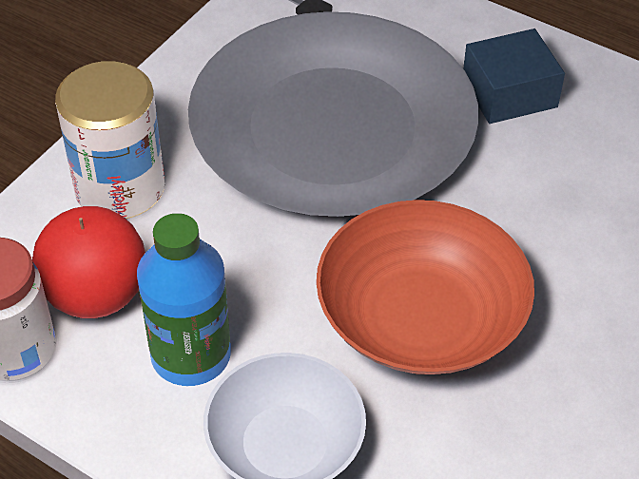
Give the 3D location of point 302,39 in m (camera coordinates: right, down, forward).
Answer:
(-0.015, -0.178, 1.154)

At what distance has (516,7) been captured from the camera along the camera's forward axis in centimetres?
258.7

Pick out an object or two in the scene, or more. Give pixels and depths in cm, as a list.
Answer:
- plate [333,113]: 111.0 cm
- key [311,6]: 120.1 cm
- jar [2,308]: 87.1 cm
- bowl [284,419]: 91.4 cm

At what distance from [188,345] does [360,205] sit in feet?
0.66

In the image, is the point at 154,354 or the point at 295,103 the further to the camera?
the point at 295,103

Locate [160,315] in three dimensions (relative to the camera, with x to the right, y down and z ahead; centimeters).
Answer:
(-10.8, 5.1, 87.4)

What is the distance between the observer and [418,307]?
978 mm

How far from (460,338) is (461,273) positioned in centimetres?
6.0

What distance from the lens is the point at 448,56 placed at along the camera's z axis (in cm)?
112.6

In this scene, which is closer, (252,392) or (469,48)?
(252,392)

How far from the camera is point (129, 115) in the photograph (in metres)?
0.96

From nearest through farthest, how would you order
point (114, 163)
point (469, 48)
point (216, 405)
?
point (216, 405) → point (114, 163) → point (469, 48)

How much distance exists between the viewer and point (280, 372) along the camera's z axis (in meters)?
0.92

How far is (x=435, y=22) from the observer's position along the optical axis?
1192 millimetres

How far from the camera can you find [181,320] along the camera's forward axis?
2.868 feet

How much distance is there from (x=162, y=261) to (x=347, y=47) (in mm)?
374

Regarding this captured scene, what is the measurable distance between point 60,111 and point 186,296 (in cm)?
20.0

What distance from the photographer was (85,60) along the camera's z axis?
2484mm
